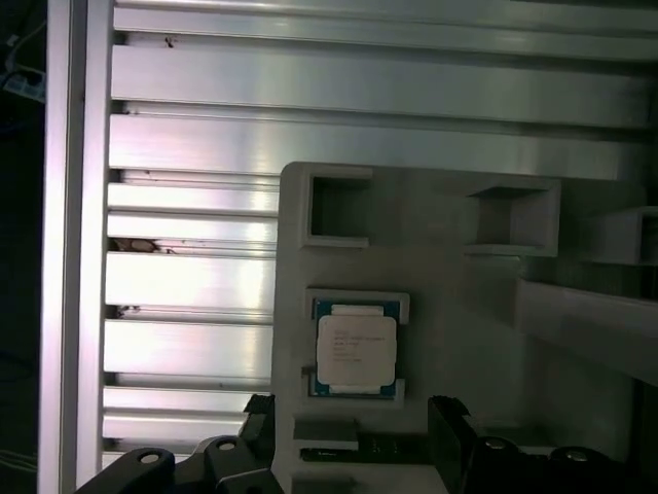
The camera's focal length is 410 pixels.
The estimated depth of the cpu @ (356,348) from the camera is 8.7 in.
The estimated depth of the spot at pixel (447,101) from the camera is 9.4 in.
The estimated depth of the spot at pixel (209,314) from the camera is 9.4 in.
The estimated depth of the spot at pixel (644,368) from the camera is 5.8 in.
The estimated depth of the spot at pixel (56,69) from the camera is 9.1 in.
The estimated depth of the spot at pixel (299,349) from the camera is 9.2 in.
